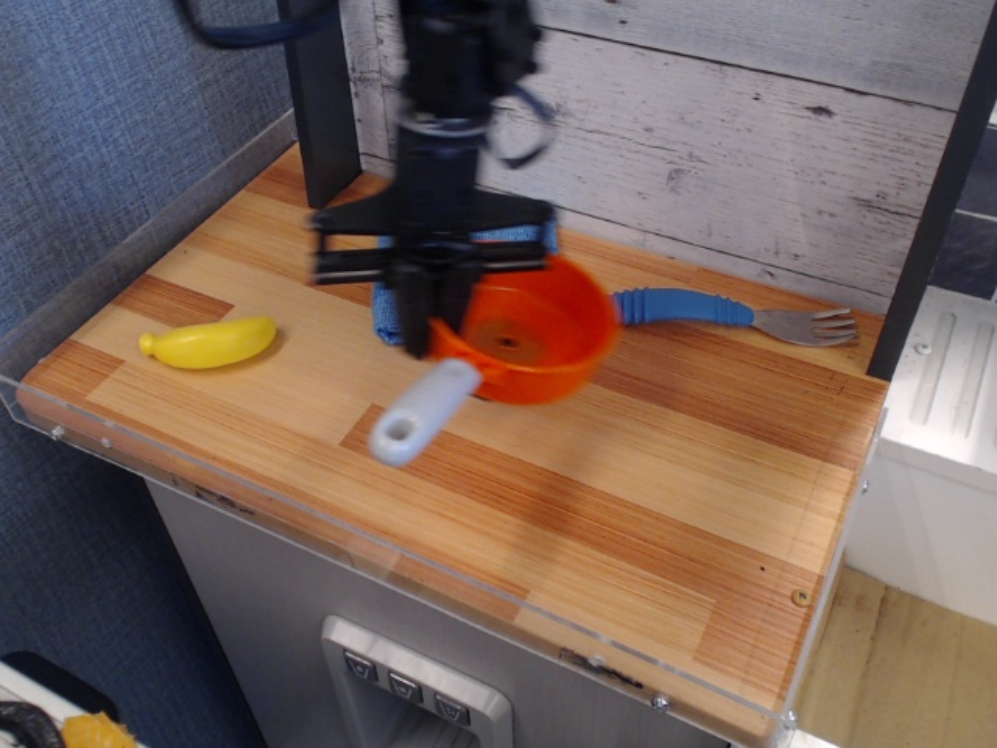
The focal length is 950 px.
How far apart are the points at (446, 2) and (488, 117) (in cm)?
4.4
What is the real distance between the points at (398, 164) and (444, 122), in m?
0.047
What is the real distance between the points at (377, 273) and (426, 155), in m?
0.058
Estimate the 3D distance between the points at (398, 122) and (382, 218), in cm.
4.2
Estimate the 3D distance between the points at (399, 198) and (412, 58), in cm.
6.6
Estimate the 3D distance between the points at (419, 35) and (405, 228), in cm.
7.5
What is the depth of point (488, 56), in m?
0.341
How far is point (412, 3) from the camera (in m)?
0.349
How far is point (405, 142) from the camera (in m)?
0.367
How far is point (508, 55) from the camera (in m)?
0.341
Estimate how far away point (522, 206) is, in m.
0.397
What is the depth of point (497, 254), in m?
0.401
